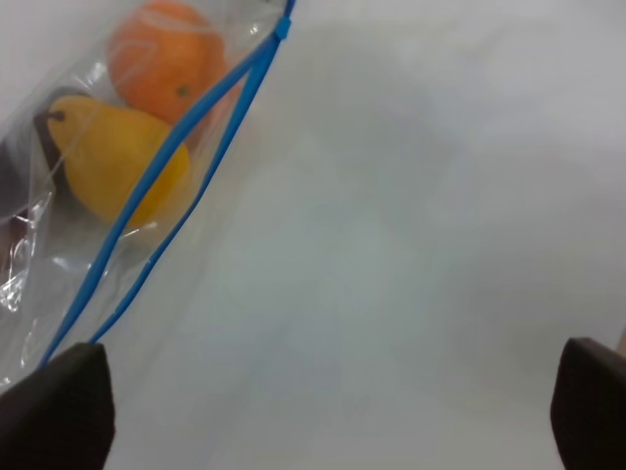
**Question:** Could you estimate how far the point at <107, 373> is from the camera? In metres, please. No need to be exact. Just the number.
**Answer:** 0.10

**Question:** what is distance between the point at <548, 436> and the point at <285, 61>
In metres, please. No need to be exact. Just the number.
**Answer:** 0.38

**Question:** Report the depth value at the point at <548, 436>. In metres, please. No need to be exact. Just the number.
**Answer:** 0.11

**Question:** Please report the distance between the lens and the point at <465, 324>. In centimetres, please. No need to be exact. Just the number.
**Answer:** 33

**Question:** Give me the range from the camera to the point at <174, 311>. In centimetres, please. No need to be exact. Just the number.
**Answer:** 35

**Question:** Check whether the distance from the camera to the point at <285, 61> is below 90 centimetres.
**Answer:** Yes.

